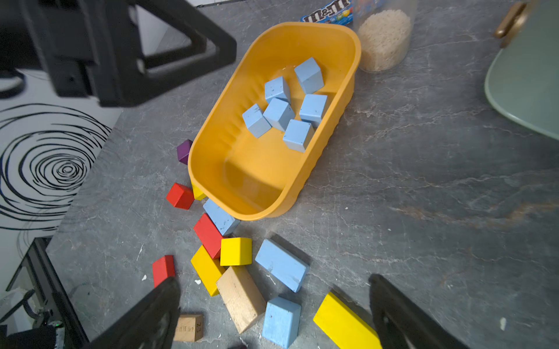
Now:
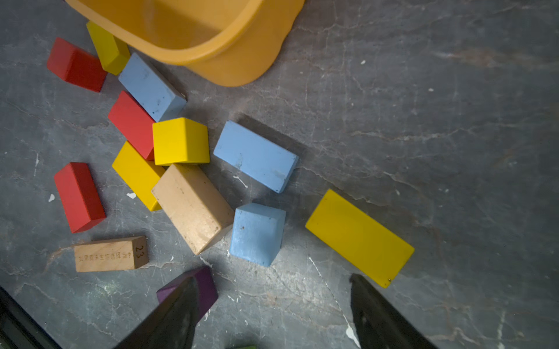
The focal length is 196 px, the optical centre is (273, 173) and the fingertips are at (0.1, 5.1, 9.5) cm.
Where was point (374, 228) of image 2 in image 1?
[362, 328]
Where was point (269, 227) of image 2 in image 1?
[288, 318]
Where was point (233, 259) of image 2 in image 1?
[263, 341]
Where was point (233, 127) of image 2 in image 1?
[268, 243]
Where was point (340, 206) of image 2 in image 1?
[338, 307]
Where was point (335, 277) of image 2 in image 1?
out of view
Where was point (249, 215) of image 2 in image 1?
[276, 307]
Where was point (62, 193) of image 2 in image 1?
[155, 276]
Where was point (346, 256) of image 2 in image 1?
[342, 347]
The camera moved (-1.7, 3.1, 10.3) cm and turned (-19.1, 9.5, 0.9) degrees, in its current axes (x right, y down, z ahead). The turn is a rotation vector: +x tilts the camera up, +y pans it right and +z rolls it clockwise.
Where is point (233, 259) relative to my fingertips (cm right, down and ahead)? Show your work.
In image 1: (263, 341)
Lens distortion: small
Corrected for the turn = (263, 341) rotated by (19.1, -9.5, -0.9) degrees = (236, 252)
Disparity in y = 252 - 259 = -7 px, too small to triangulate
Depth by eye ~ 16.4 cm
Right of the camera ~ -3.4 cm
Down from the camera ~ 6.8 cm
From the fingertips = (right, down, depth) - fingertips = (-3.4, 6.8, 16.4) - (0.1, 5.1, 9.5) = (-3.5, 1.7, 6.9) cm
Is that point where the fingertips would close? no
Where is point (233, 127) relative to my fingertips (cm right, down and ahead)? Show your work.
In image 1: (268, 243)
Lens distortion: small, but non-square pixels can throw off triangulation
Depth by eye ~ 14.8 cm
Right of the camera ~ -3.0 cm
Down from the camera ~ -3.3 cm
From the fingertips = (right, down, depth) - fingertips = (-3.0, -3.3, 14.8) - (0.1, 5.1, 9.5) = (-3.1, -8.4, 5.3) cm
Is that point where the fingertips would close? no
